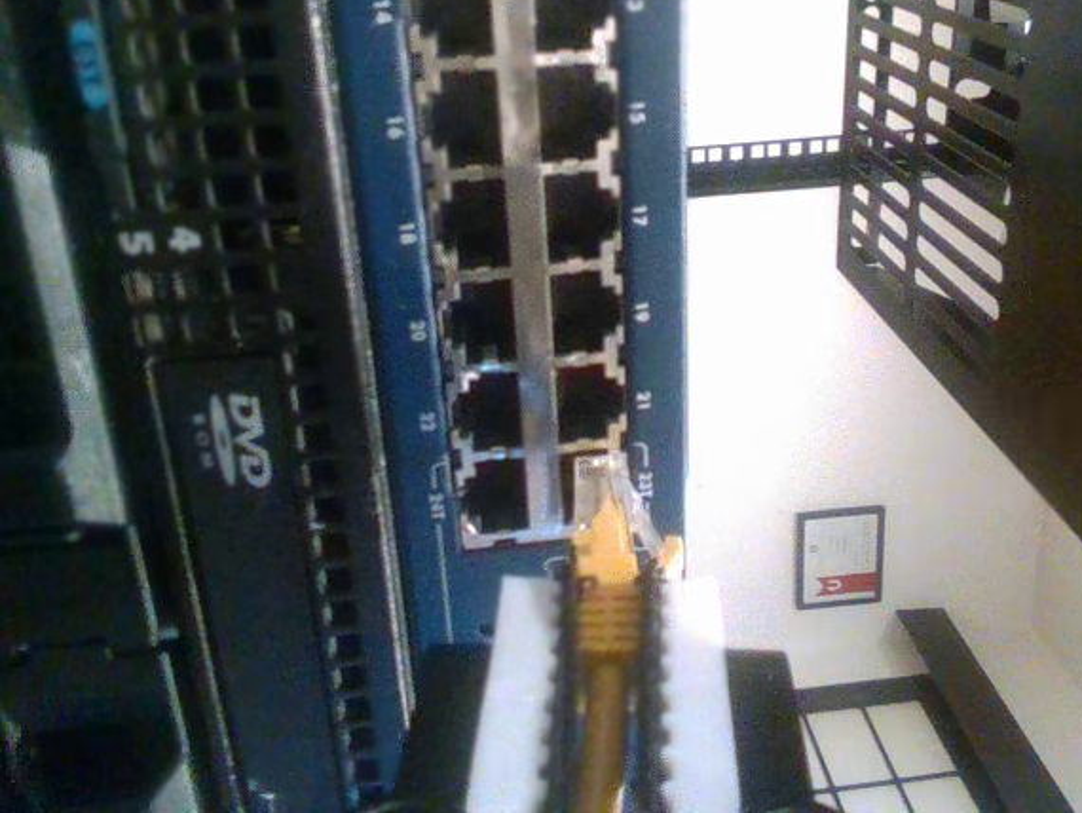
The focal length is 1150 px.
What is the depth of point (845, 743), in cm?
357.6
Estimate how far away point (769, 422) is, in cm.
319.5
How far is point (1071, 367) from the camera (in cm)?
36.5
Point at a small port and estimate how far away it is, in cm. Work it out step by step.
Pixel: (576, 101)
Opposite edges: (574, 68), (579, 159)
Span in the image = √((579 - 574)² + (159 - 68)²) = 91 px
Real span ≈ 1.2 cm
Distance from the camera = focal length · real span / span in the image = 1150 · 1.2 / 91 = 15.2 cm
